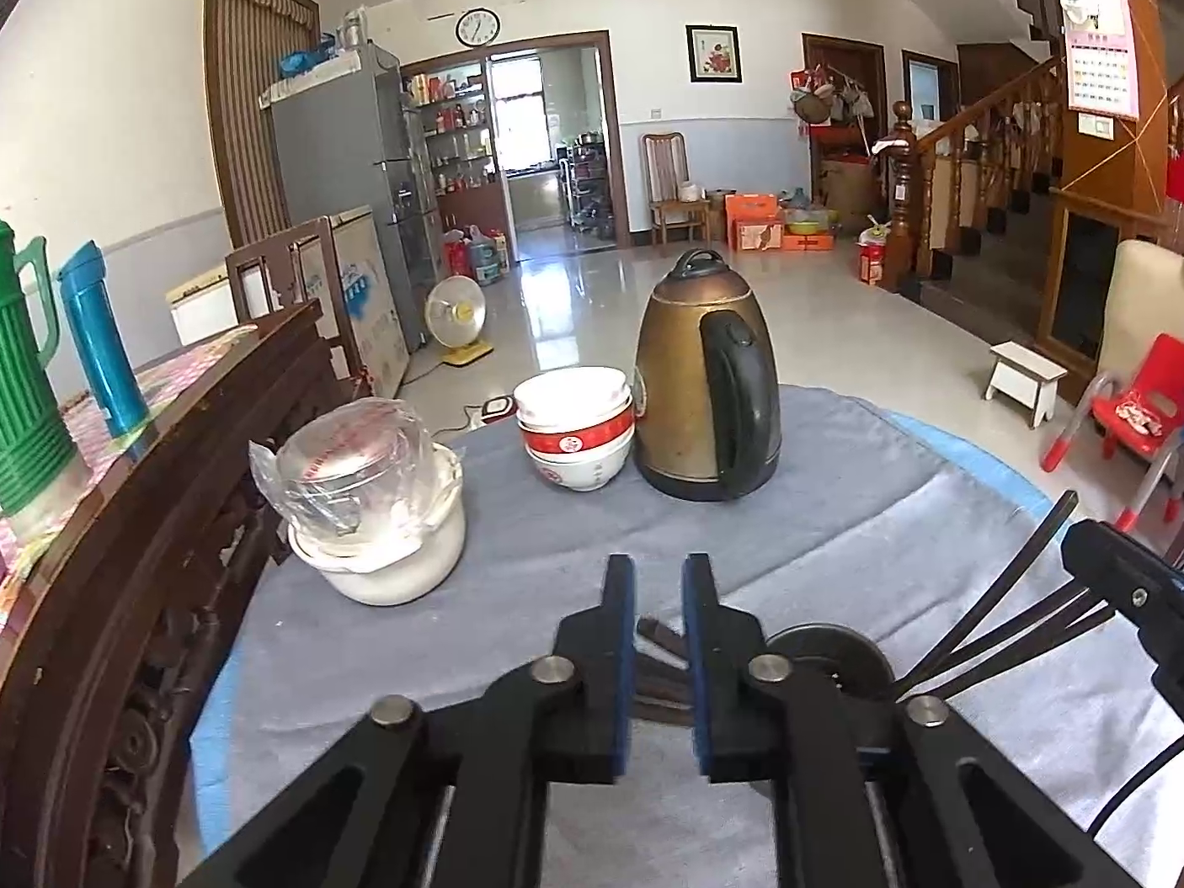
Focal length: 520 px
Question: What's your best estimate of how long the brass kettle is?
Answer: My estimate is 24.5cm.

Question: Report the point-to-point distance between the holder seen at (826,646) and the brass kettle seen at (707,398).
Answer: Estimated: 25.8cm.

